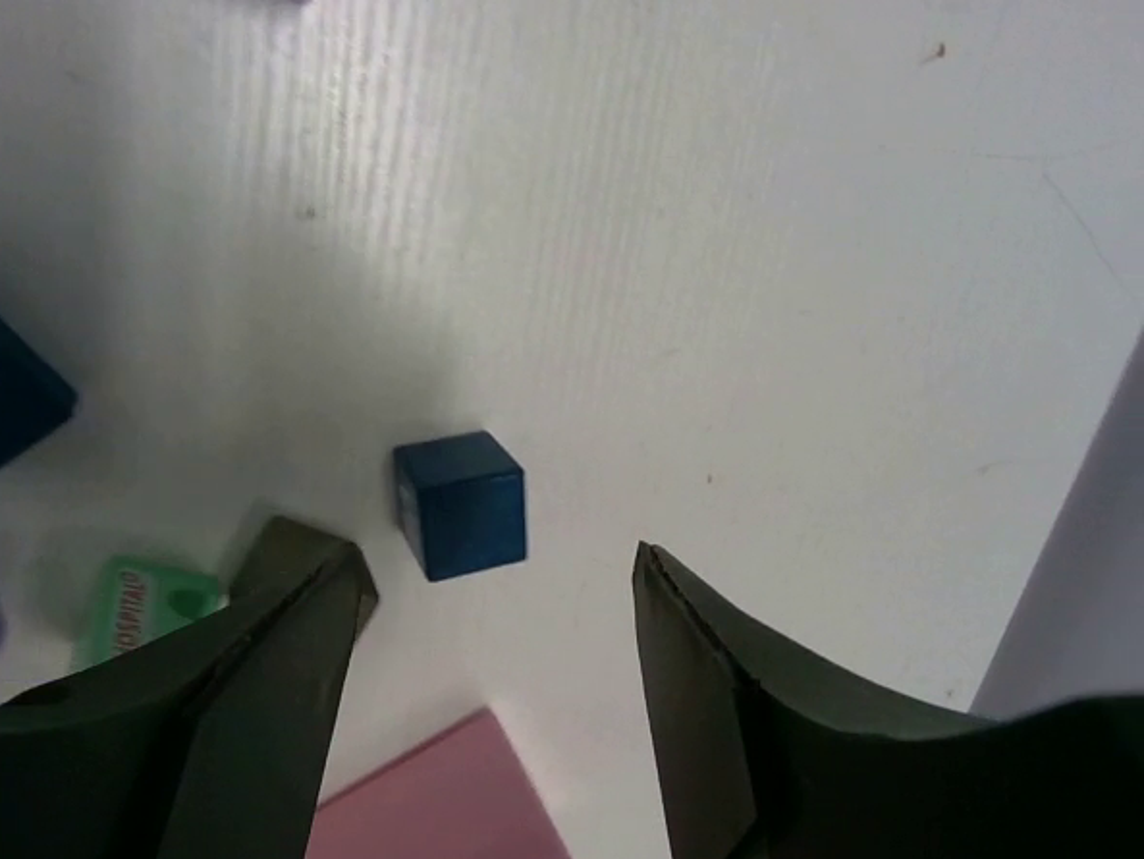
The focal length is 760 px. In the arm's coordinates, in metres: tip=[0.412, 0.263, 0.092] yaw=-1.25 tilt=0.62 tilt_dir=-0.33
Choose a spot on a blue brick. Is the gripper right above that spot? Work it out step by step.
Blue brick: at (460, 487)
Where the gripper would land: (396, 432)
Offset right in the picture ≈ 0.009 m
Offset up in the picture ≈ -0.007 m
Picture right, in the arm's axes = (cos(yaw), sin(yaw)) = (cos(-1.25), sin(-1.25)) = (0.315, -0.949)
Picture up, in the arm's axes = (-sin(yaw), cos(yaw)) = (0.949, 0.315)
Move = offset right * picture right + offset up * picture up = 0.009 * (0.315, -0.949) + (-0.007) * (0.949, 0.315) = (-0.004, -0.011) m
Target = tip + move = (0.412, 0.263) + (-0.004, -0.011) = (0.408, 0.252) m
Length of the move = sqrt((-0.004)^2 + (-0.011)^2) = 0.012 m
Lined up (within 0.02 m)? 0.012 < 0.02, so yes
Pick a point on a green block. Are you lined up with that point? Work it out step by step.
Green block: at (147, 599)
Where the gripper would land: (396, 432)
Offset right in the picture ≈ -0.070 m
Offset up in the picture ≈ -0.029 m
Picture right, in the arm's axes = (cos(yaw), sin(yaw)) = (cos(-1.25), sin(-1.25)) = (0.315, -0.949)
Picture up, in the arm's axes = (-sin(yaw), cos(yaw)) = (0.949, 0.315)
Move = offset right * picture right + offset up * picture up = -0.070 * (0.315, -0.949) + (-0.029) * (0.949, 0.315) = (-0.050, 0.057) m
Target = tip + move = (0.412, 0.263) + (-0.050, 0.057) = (0.362, 0.320) m
Length of the move = sqrt((-0.050)^2 + 0.057^2) = 0.076 m
Lined up (within 0.02 m)? 0.076 >= 0.02, so no
